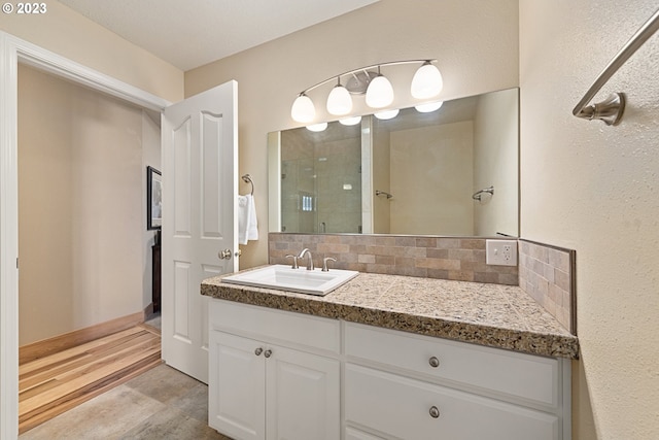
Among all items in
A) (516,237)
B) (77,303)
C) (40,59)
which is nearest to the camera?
(516,237)

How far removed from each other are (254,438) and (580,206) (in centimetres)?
153

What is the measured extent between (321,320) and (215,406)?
822mm

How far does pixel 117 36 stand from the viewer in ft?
6.28

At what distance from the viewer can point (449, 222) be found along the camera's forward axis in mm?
1426

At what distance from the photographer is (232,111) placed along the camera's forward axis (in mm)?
1756

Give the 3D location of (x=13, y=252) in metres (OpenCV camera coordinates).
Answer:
(-1.68, 0.17, 1.44)

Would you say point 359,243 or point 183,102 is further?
point 183,102

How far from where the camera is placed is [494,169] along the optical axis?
4.43 feet

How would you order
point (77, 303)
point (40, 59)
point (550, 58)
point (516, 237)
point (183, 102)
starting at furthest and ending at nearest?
point (77, 303)
point (183, 102)
point (40, 59)
point (516, 237)
point (550, 58)

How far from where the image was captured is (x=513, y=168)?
1294 millimetres

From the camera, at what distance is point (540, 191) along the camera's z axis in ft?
3.36

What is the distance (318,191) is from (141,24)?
1.61 m

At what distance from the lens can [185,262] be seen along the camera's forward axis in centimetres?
201

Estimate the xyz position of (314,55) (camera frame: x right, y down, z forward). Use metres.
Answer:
(-0.10, -1.09, 1.81)

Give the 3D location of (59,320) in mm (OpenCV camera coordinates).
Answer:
(-2412, 901, 2428)

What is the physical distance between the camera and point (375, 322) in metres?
0.96

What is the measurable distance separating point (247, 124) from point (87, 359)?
238cm

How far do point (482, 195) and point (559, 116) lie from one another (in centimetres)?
57

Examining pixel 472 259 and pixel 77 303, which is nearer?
pixel 472 259

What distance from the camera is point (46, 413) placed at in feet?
5.35

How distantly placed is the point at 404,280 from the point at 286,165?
112 cm

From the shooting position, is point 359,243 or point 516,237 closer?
point 516,237
